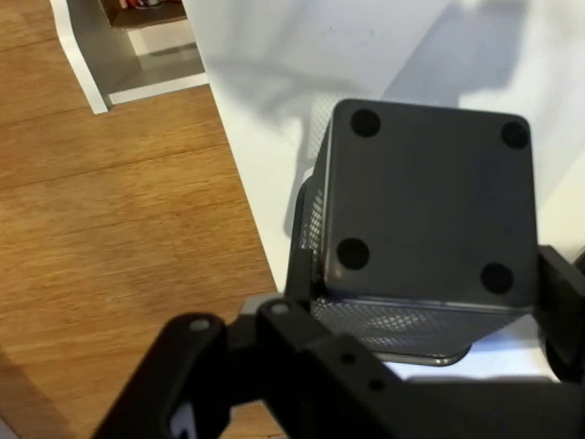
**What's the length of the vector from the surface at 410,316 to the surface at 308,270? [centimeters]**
They're about 3.4 cm apart.

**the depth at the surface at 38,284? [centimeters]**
The depth is 137.7 cm.

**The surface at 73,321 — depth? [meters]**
About 1.444 m.

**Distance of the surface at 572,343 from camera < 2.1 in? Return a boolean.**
False

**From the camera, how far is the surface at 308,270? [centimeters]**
I'd estimate 14.2 cm.

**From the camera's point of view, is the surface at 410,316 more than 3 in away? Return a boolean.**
True

